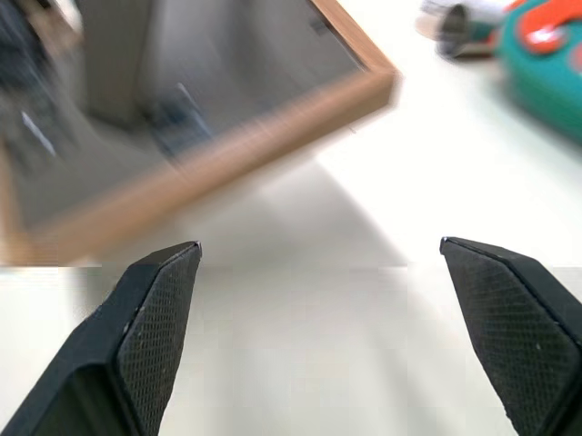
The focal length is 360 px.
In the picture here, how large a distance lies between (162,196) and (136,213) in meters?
0.011

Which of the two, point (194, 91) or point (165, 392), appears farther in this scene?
point (194, 91)

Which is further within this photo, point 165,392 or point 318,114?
point 318,114

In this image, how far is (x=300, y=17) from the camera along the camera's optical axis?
16.5cm

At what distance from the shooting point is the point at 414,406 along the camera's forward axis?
0.163 m

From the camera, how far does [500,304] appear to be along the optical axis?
2.99 inches

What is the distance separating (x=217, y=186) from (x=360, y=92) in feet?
0.230

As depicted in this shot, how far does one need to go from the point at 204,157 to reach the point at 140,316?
0.086 m

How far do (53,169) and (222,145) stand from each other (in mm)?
66

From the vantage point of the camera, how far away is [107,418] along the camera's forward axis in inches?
2.37

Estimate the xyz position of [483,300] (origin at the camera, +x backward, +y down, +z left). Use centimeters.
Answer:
(-8.3, 1.9, -4.6)

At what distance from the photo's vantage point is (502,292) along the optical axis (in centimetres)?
7.5

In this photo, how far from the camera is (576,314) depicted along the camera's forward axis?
6.1cm

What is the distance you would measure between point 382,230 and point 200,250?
6.52 inches

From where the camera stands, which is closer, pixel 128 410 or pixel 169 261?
pixel 128 410

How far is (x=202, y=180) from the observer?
13.6 centimetres

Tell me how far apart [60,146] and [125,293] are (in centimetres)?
10.7

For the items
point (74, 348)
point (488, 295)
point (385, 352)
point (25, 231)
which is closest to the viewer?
point (74, 348)

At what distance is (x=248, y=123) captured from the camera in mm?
145

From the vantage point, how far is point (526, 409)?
6.7 centimetres

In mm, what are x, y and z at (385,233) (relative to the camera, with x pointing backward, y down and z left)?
(-241, 11, -66)

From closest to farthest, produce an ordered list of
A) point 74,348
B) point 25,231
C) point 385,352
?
point 74,348 < point 25,231 < point 385,352

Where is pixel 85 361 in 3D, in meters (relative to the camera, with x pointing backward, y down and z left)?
(-0.056, 0.022, 0.031)
